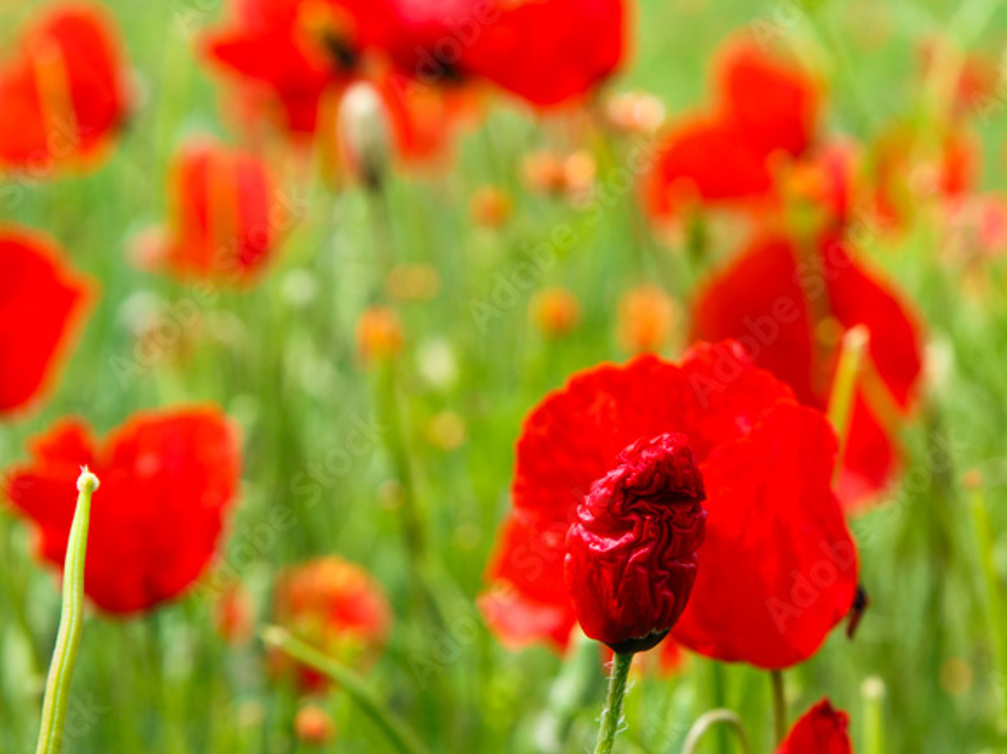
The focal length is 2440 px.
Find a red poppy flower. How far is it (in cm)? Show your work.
Pixel: (747, 505)
Opposite edges: (517, 470), (856, 550)
Span in the image = sqrt((856 - 517)^2 + (550 - 470)^2) = 348 px
Actual span: about 6.0 cm
Distance from the camera = focal length * actual span / span in the image = 2440 * 6.0 / 348 = 42.1 cm
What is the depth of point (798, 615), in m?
0.420
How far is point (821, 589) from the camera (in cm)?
42.0
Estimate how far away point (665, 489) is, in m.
0.378
